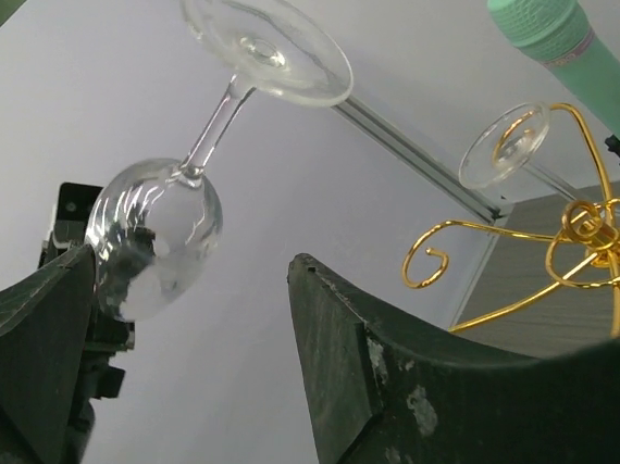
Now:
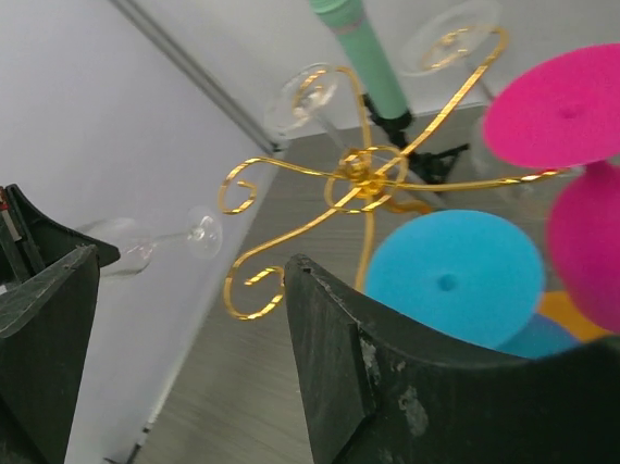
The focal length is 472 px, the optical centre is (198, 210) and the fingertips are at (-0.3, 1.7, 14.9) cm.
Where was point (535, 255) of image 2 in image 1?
out of view
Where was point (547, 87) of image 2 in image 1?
out of view
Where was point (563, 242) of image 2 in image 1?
out of view
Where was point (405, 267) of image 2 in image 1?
out of view
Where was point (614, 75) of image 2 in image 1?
out of view
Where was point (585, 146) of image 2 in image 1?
out of view
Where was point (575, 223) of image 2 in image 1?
out of view
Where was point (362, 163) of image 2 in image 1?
[596, 220]
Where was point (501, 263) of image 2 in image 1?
out of view
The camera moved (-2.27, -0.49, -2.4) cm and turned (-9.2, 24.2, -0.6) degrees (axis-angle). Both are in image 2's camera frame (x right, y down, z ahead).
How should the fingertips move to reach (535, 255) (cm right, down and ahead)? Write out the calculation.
Match in image 1: out of view, so can't triangulate
Estimated depth ≈ 19.2 cm
Right of the camera ≈ 13.9 cm
Down from the camera ≈ 1.9 cm
Offset = (right, down, depth) − fingertips = (13.9, 1.9, 19.2) − (-0.3, 1.7, 14.9) = (14.2, 0.2, 4.3) cm
If I closed now, would that point be between the fingertips? no
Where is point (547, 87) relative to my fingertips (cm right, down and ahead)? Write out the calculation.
Match in image 1: out of view, so can't triangulate
Estimated depth ≈ 23.2 cm
Right of the camera ≈ 17.4 cm
Down from the camera ≈ -6.1 cm
Offset = (right, down, depth) − fingertips = (17.4, -6.1, 23.2) − (-0.3, 1.7, 14.9) = (17.7, -7.8, 8.3) cm
If I closed now, would that point be between the fingertips? no
